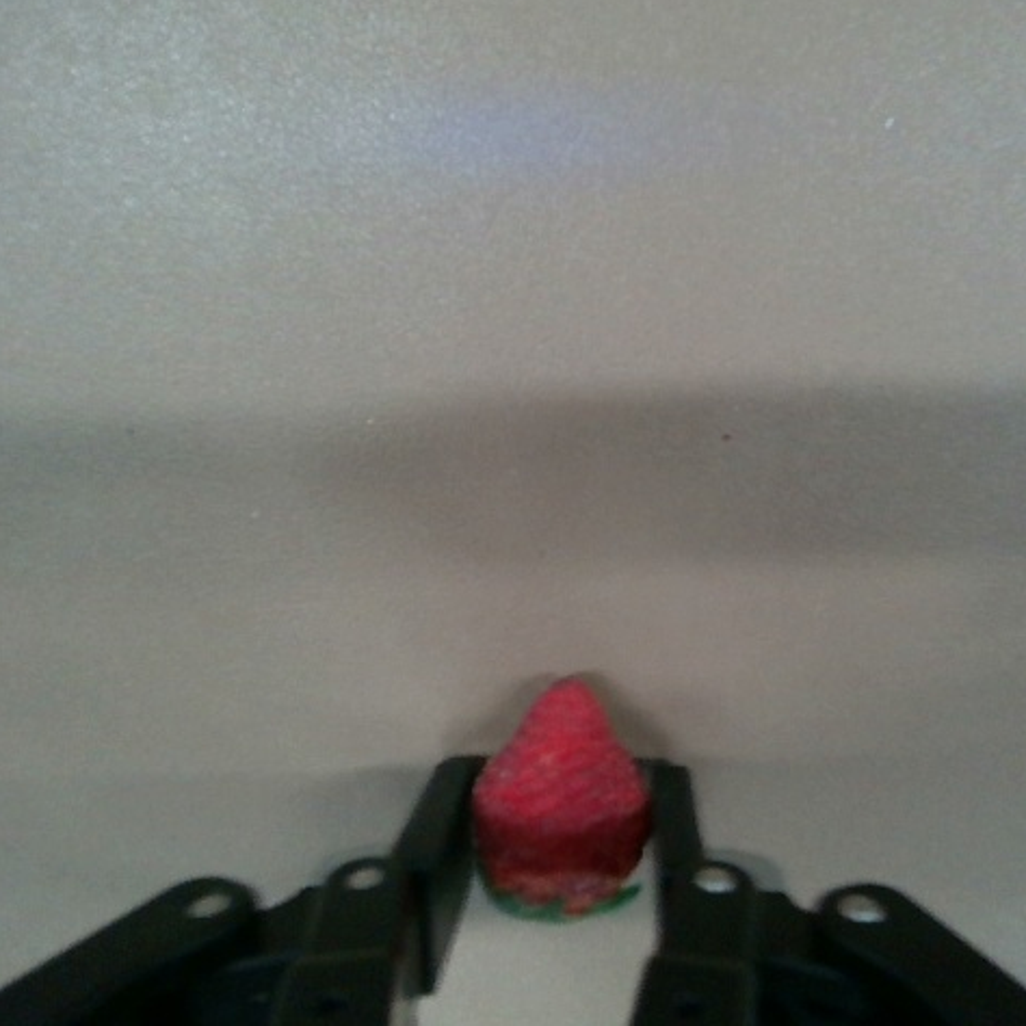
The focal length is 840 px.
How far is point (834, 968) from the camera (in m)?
0.10
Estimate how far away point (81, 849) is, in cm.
15.8
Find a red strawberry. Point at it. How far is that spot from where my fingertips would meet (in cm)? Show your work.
Where the fingertips would meet: at (567, 814), depth ≈ 16.4 cm
Red strawberry: at (561, 804), depth ≈ 13.6 cm
Forward = object depth - fingertip depth = 13.6 - 16.4 = -2.8 cm
Right of the fingertips ≈ 0.1 cm
Down from the fingertips ≈ -1.2 cm
Total distance = √(forward² + right² + down²) = √((-2.8)² + 0.1² + (-1.2)²) = 3.0 cm
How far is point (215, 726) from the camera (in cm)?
15.2
